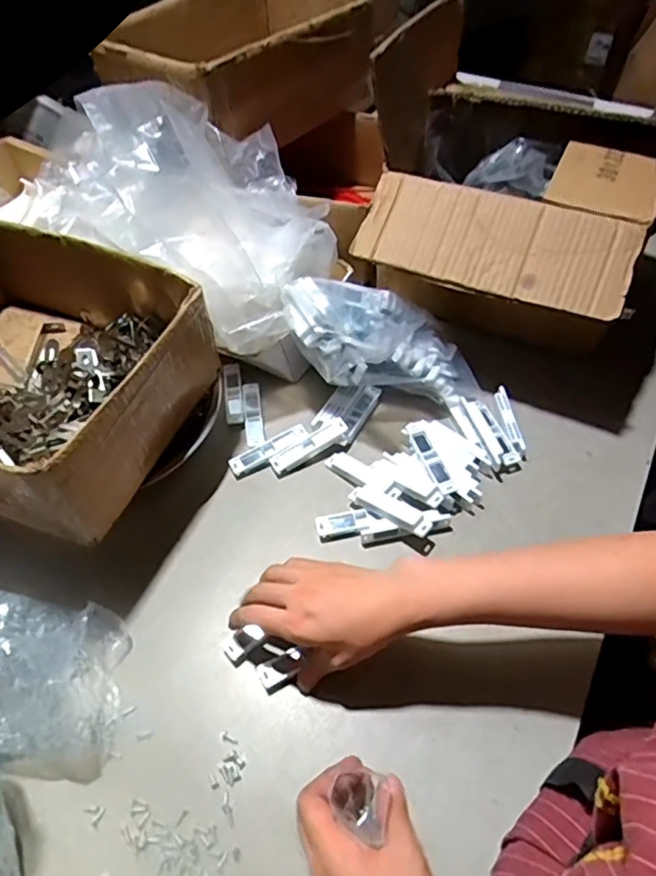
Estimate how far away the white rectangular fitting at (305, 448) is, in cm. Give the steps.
Endpoints: (273, 471), (346, 425)
Actual size ≈ 9.8 cm
Size in pixels = sqrt((346 - 273)^2 + (471 - 425)^2) = 86 px
Focal length ≈ 590 px
Depth = focal length * actual size / size in pixels = 590 * 9.8 / 86 = 67.2 cm
